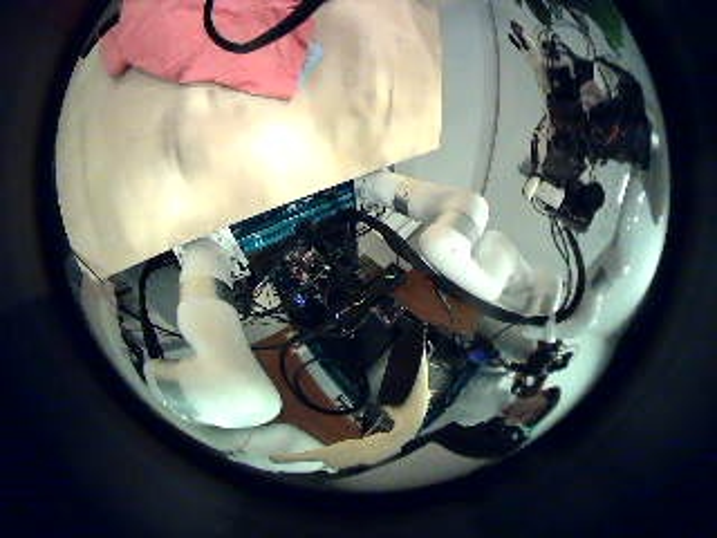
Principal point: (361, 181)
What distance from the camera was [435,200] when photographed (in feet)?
1.082

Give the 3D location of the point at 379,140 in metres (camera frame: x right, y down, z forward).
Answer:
(0.047, -0.106, 0.424)

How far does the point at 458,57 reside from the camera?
30.20 inches

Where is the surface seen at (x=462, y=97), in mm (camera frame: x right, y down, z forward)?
(609, -505, 857)

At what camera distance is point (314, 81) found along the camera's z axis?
0.273m

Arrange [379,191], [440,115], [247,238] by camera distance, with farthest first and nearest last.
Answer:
[440,115], [379,191], [247,238]

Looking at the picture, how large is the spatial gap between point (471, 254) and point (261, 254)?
442 millimetres

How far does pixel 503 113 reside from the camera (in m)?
0.712

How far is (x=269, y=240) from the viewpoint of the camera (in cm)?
35.3

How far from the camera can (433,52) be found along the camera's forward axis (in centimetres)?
47.1

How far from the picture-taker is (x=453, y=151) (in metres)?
1.028

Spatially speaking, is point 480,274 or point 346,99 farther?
point 346,99

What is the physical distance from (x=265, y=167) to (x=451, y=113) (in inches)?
42.46

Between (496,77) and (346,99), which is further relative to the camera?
(496,77)

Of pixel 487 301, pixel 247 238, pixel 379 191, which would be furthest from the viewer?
pixel 379 191

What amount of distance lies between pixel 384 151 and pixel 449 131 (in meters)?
0.795

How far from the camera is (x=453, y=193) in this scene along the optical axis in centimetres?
31.4

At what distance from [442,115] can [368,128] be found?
2.791 feet

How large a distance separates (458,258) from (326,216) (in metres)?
0.329

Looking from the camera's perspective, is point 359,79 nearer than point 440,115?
Yes

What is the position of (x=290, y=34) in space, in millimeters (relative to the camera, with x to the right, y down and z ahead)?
(-113, -233, 201)

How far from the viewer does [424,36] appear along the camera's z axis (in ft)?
1.379

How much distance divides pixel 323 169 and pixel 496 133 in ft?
3.236
